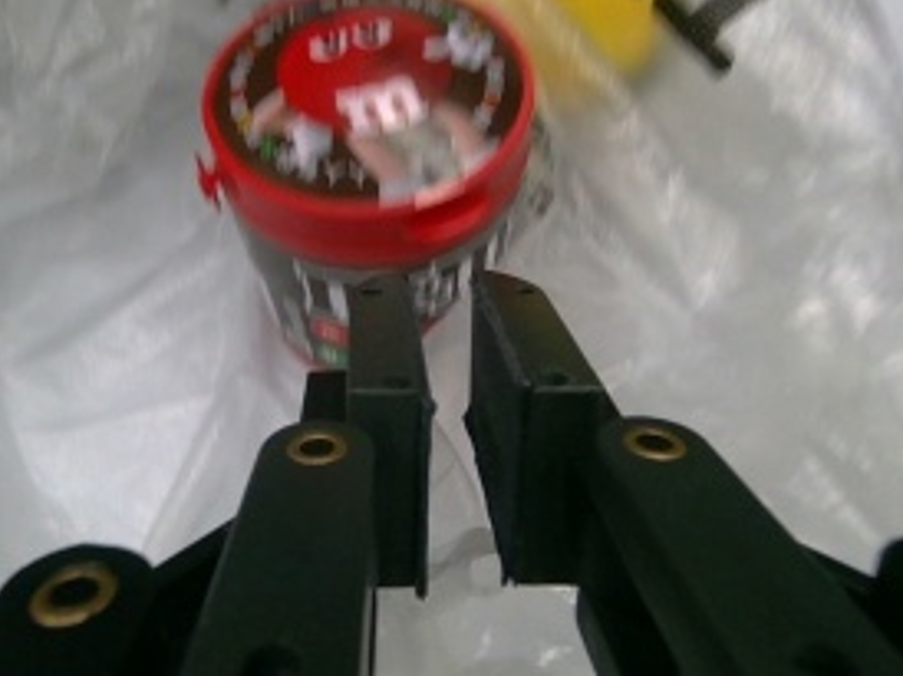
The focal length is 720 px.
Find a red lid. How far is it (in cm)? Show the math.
Location: (370, 84)
Edge pixels: (205, 123), (528, 123)
Span in the image = 528 - 205 = 323 px
Physical span: about 6.0 cm
Distance = focal length * physical span / span in the image = 720 * 6.0 / 323 = 13.4 cm
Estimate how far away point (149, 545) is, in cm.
16.3
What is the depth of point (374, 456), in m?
0.073
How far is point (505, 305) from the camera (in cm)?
9.4
